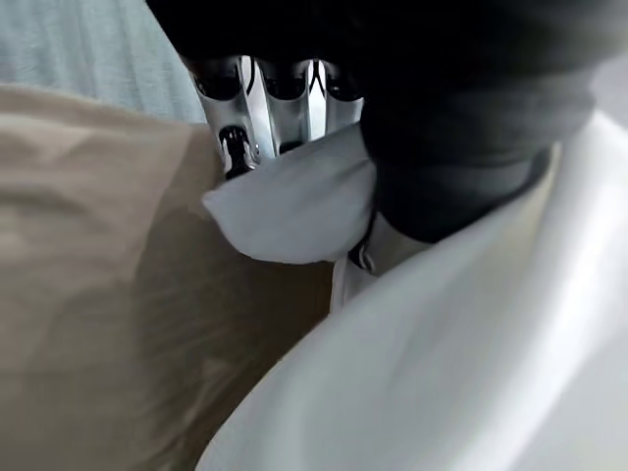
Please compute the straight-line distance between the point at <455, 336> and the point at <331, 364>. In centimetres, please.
Roughly 3.8 cm.
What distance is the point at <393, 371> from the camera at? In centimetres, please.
Roughly 8.9 cm.
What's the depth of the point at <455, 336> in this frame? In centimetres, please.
Roughly 8.7 cm.
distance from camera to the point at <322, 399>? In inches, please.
Roughly 3.6 in.
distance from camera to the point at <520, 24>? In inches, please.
Roughly 1.9 in.
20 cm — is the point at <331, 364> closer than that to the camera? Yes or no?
Yes.
